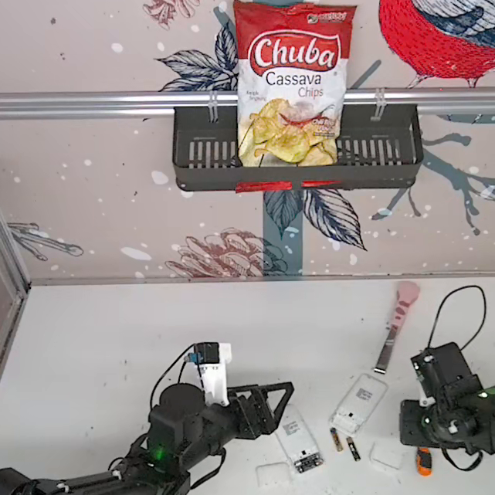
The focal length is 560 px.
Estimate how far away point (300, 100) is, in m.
0.867
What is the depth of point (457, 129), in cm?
102.5
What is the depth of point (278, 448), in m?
0.970
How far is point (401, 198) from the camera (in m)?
1.138
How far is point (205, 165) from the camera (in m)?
0.949
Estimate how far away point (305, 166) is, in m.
0.895
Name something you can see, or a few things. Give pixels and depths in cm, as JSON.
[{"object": "white battery cover", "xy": [276, 473], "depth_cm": 93.9}, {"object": "black wire basket shelf", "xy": [382, 146], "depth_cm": 96.5}, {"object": "red cassava chips bag", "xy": [293, 62], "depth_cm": 84.5}]
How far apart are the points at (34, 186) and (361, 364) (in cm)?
72.4
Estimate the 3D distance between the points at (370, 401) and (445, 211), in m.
0.437
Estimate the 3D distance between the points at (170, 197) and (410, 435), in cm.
65.7
